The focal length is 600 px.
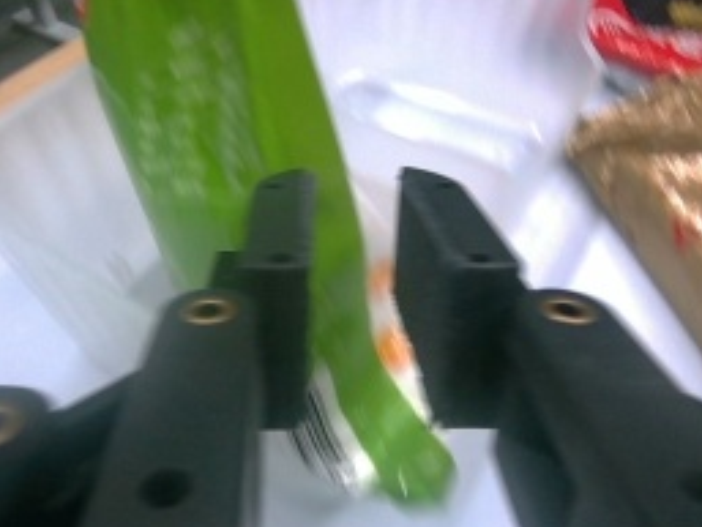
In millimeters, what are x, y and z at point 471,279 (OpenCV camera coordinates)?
(16, 2, 83)

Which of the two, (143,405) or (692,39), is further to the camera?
(692,39)

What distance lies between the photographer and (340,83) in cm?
34.0

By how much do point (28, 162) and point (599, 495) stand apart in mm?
189

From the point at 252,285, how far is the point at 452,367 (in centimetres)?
3.1

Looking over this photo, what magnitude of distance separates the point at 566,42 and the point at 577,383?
242 mm

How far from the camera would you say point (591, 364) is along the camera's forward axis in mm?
69

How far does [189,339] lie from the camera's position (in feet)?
0.234

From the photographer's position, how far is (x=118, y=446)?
0.184ft

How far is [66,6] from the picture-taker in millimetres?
1707

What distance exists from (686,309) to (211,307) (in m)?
0.211

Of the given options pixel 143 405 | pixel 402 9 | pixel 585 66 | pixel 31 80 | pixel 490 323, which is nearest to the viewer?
pixel 143 405

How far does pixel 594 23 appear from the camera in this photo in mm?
330

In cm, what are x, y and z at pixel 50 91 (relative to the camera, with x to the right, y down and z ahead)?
(-9.9, -5.6, 18.5)

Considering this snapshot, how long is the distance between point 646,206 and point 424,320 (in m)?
0.191

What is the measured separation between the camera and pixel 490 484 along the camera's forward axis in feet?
0.648

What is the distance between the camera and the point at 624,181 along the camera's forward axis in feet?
0.853

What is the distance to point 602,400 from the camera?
64mm

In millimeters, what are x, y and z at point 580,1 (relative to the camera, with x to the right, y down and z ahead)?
(98, -112, 254)

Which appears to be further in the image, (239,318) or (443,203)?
(443,203)

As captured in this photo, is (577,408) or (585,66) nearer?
(577,408)

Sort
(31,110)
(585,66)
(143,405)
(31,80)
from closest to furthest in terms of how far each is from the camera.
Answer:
1. (143,405)
2. (31,110)
3. (585,66)
4. (31,80)
